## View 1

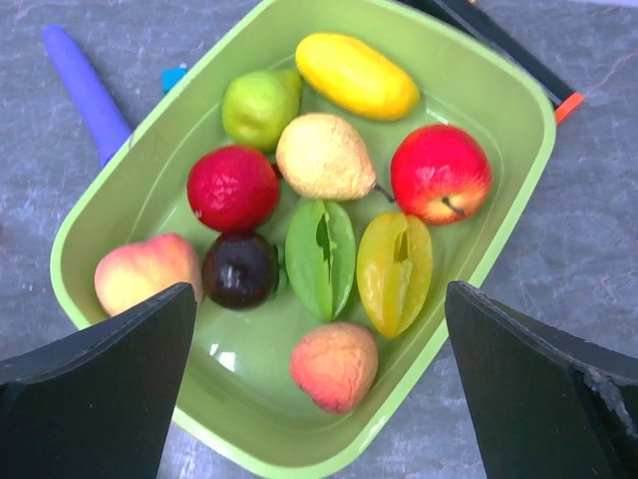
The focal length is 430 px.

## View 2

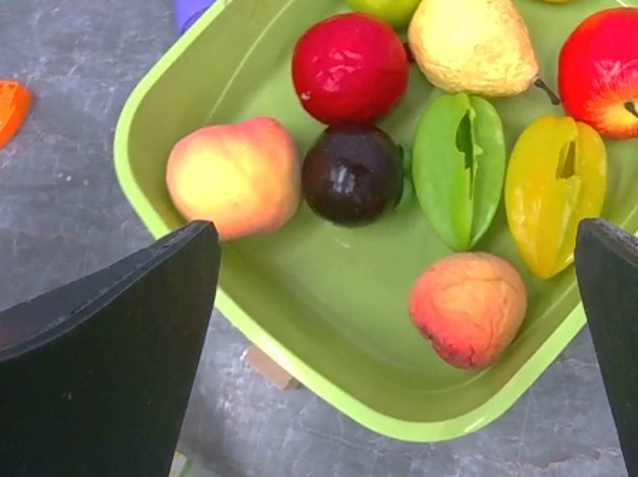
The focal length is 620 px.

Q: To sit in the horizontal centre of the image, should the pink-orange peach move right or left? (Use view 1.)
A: Right.
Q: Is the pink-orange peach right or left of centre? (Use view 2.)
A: Right.
